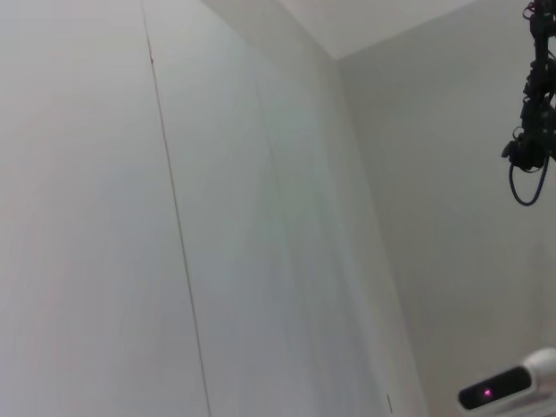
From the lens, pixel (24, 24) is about 626 mm away.
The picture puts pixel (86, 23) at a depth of 728 mm.
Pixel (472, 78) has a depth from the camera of 1810 mm.
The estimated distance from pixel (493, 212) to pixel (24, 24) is 1466 mm.
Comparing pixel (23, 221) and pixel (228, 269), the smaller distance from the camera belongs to pixel (23, 221).
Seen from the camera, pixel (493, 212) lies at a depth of 1711 mm.
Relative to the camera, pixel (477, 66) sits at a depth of 1810 mm.
